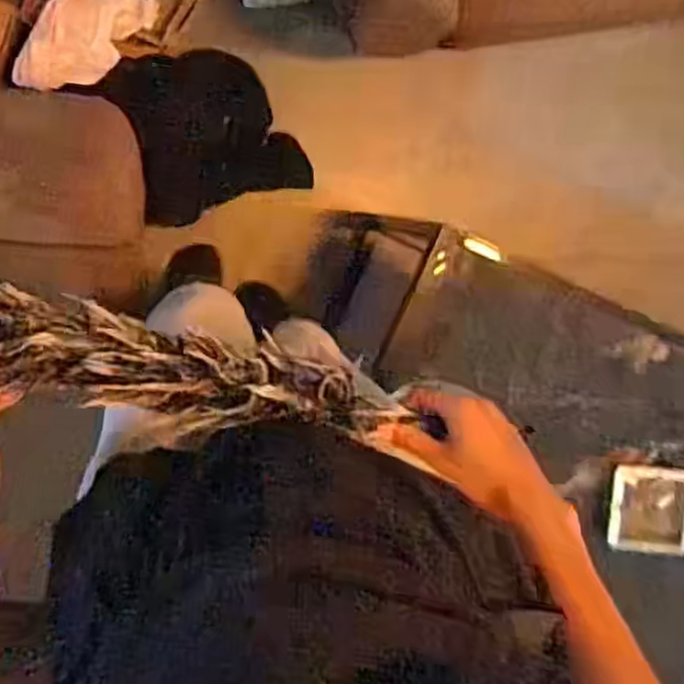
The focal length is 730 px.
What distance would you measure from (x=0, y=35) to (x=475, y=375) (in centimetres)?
101.0

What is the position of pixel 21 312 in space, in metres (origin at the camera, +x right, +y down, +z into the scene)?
(-0.239, -0.023, 0.526)

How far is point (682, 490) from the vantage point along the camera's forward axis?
3.593 ft

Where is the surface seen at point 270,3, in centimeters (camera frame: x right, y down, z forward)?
(-14.8, -69.8, 139.7)

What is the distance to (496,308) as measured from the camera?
1009mm

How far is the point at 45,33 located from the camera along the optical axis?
43.21 inches

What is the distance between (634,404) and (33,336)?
82.8cm

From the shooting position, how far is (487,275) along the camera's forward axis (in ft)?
3.28

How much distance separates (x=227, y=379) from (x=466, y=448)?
209 millimetres

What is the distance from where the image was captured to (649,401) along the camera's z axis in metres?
1.08

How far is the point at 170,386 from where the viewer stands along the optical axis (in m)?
0.58

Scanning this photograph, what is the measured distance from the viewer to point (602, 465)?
1.07 meters

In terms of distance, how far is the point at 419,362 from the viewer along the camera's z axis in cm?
104.2

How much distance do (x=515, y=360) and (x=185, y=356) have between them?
0.56 meters

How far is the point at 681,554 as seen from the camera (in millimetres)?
1115

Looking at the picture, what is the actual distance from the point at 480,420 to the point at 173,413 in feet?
0.84

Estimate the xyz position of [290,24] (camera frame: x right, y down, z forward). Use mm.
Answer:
(-108, -661, 1422)

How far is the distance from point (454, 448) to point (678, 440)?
0.57m
